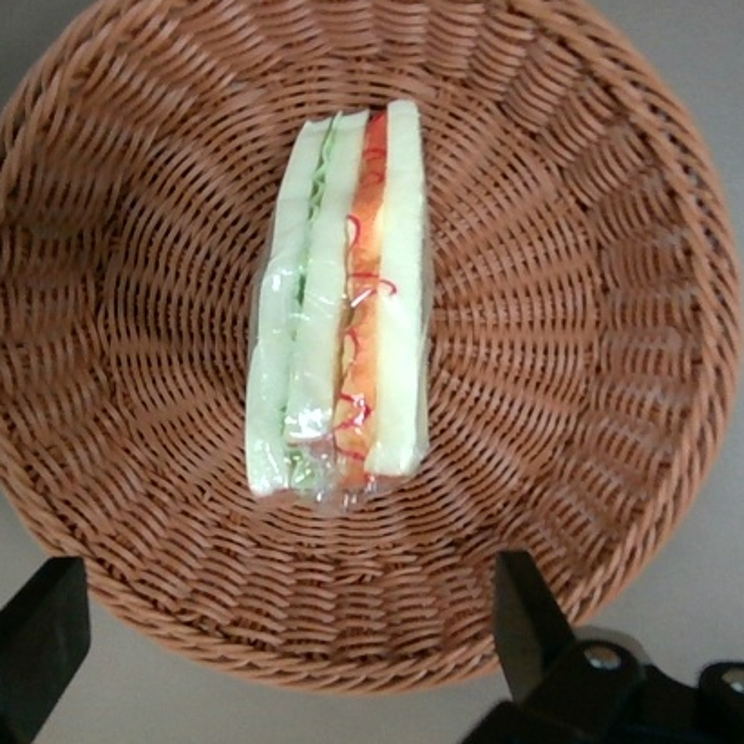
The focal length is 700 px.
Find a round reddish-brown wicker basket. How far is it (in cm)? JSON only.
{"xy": [596, 165], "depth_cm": 26.7}
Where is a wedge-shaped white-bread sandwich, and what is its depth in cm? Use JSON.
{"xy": [343, 306], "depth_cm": 21.4}
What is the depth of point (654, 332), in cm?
27.2
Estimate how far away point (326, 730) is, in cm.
35.9
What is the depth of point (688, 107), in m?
0.290
